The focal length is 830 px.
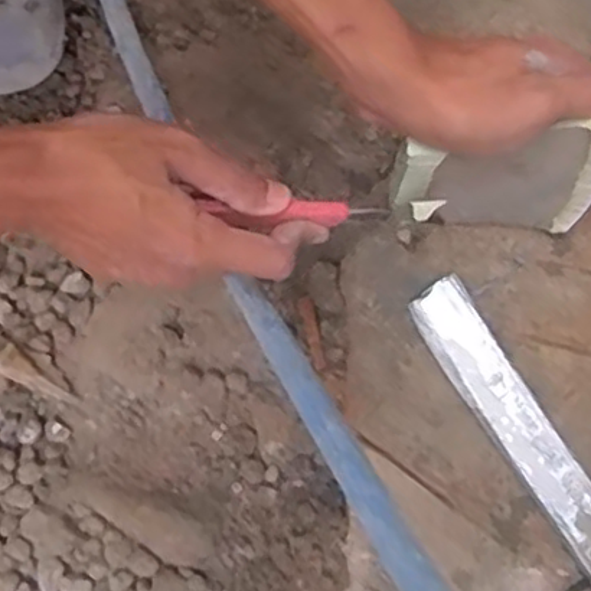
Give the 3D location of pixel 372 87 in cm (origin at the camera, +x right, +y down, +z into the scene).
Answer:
(3.5, -9.6, 37.5)

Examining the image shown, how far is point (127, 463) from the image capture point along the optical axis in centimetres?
55.3

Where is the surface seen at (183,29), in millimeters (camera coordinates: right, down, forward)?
(-84, -200, 617)

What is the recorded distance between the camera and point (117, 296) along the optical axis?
56.7cm

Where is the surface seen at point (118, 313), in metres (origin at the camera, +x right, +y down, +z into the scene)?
(-0.119, 0.012, 0.567)

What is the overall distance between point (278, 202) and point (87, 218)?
0.328ft

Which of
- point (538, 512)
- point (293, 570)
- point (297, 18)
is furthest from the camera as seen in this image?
point (293, 570)

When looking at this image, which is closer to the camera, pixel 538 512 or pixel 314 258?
pixel 538 512

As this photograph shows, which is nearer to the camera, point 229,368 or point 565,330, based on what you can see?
point 565,330

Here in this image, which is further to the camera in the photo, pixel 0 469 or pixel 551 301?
pixel 0 469

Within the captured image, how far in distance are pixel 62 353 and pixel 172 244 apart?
204mm

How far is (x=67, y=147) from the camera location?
0.383m

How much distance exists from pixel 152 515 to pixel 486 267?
257mm

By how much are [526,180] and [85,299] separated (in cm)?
30.5

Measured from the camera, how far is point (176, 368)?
557 mm

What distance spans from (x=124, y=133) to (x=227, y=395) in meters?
0.213

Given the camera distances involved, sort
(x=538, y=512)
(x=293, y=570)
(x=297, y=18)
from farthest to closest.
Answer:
(x=293, y=570), (x=538, y=512), (x=297, y=18)

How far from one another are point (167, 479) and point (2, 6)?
340mm

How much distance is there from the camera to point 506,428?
0.444 m

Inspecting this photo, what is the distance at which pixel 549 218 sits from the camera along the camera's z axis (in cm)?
45.9

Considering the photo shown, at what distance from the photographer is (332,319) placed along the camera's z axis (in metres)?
0.543

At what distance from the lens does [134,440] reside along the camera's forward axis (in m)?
0.559

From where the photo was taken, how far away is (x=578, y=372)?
1.533ft
